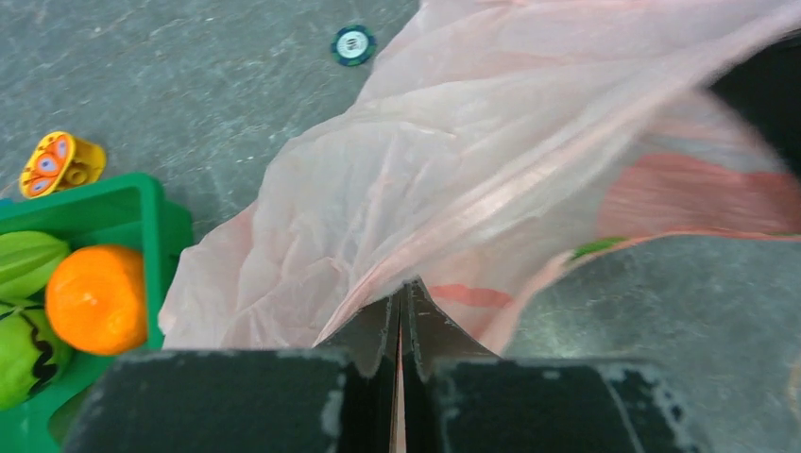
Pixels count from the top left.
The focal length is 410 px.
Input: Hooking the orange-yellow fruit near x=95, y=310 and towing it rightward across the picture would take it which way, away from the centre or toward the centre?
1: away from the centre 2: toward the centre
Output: 2: toward the centre
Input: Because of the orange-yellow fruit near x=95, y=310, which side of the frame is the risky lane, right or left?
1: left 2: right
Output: 1: left
